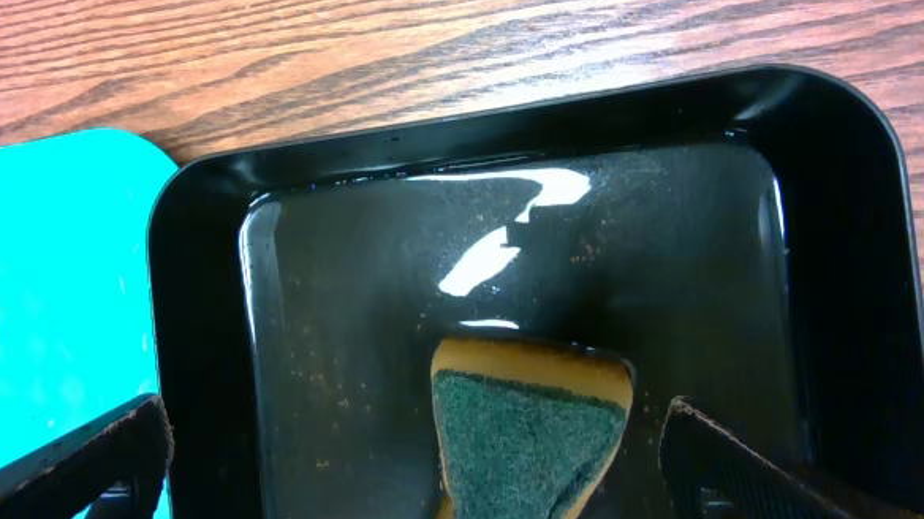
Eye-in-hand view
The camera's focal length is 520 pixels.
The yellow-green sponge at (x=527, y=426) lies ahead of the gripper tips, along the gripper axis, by 0.03 m.
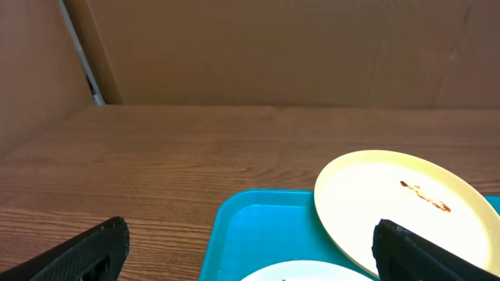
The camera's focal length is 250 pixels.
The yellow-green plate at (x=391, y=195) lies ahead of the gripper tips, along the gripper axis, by 0.18 m.
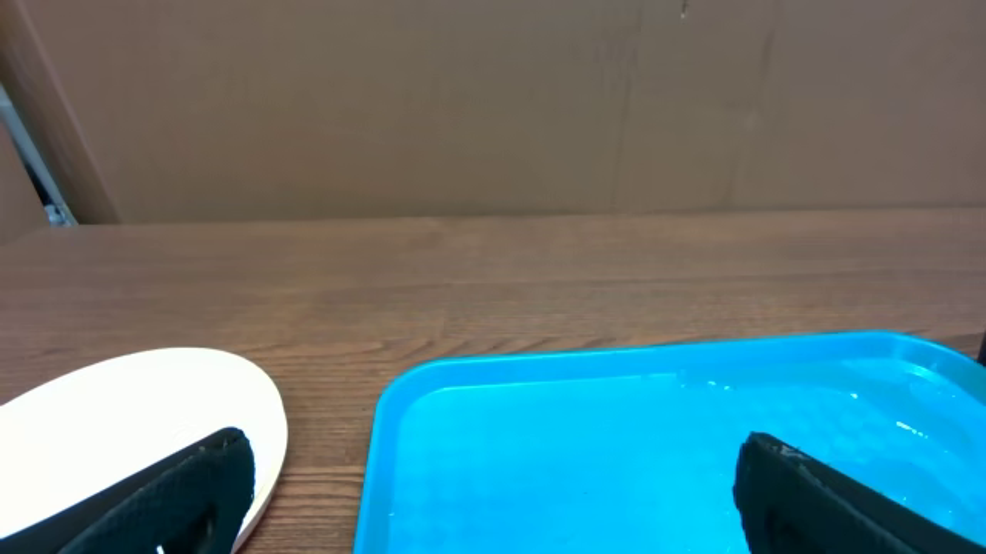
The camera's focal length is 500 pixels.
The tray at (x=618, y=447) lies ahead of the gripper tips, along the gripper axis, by 0.15 m.
